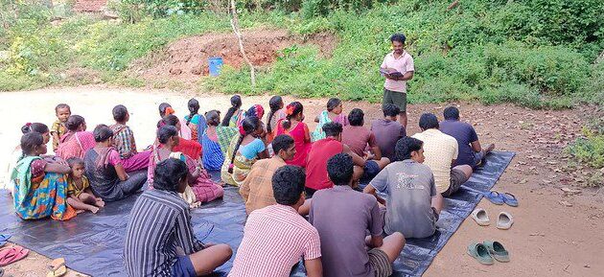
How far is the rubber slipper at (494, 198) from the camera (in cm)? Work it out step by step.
Edges: (486, 192), (503, 204)
Actual span parallel to the image plane ≈ 23.2 cm
Span in pixels = √((503 - 486)² + (204 - 192)²) = 21 px
Focal length ≈ 500 px
Depth = focal length · actual span / span in pixels = 500 · 23.2 / 21 = 552.4 cm
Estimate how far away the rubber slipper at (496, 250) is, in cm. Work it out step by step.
Edges: (489, 240), (506, 262)
Actual span parallel to the image plane ≈ 24.4 cm
Span in pixels = √((506 - 489)² + (262 - 240)²) = 28 px
Depth = focal length · actual span / span in pixels = 500 · 24.4 / 28 = 435.7 cm
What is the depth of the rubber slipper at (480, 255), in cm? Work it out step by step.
Edges: (469, 245), (493, 263)
Actual span parallel to the image plane ≈ 26.2 cm
Span in pixels = √((493 - 469)² + (263 - 245)²) = 30 px
Depth = focal length · actual span / span in pixels = 500 · 26.2 / 30 = 436.7 cm
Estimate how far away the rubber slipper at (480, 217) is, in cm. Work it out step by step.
Edges: (471, 216), (489, 216)
Actual span parallel to the image plane ≈ 18.0 cm
Span in pixels = 489 - 471 = 18 px
Depth = focal length · actual span / span in pixels = 500 · 18.0 / 18 = 500.0 cm
